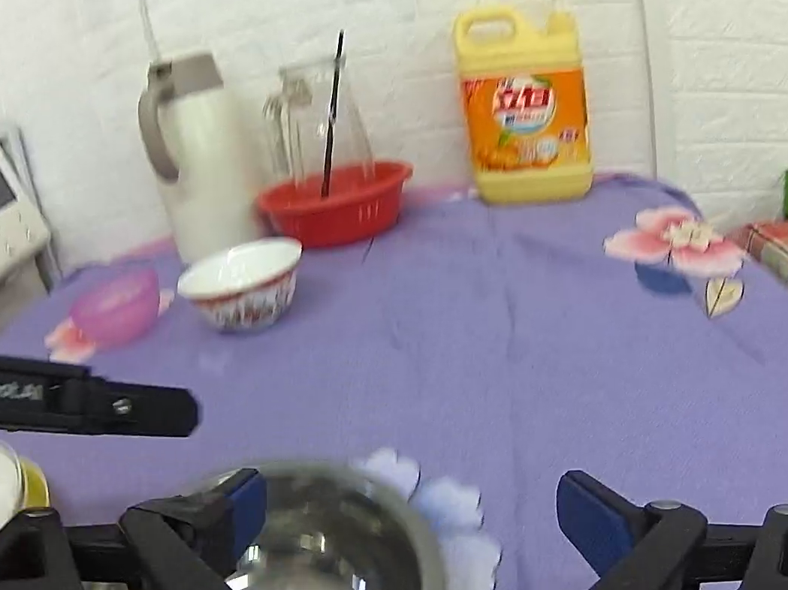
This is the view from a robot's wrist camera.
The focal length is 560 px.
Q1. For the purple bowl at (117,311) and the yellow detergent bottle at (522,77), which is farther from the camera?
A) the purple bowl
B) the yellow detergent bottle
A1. B) the yellow detergent bottle

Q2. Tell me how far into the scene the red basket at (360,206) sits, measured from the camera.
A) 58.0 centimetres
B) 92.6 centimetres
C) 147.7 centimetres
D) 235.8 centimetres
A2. A) 58.0 centimetres

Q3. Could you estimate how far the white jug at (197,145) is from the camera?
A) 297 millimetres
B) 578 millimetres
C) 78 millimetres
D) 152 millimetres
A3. B) 578 millimetres

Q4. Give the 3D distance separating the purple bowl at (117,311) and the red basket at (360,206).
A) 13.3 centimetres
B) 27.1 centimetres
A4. B) 27.1 centimetres

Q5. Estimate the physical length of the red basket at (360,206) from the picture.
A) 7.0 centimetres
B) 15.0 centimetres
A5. B) 15.0 centimetres

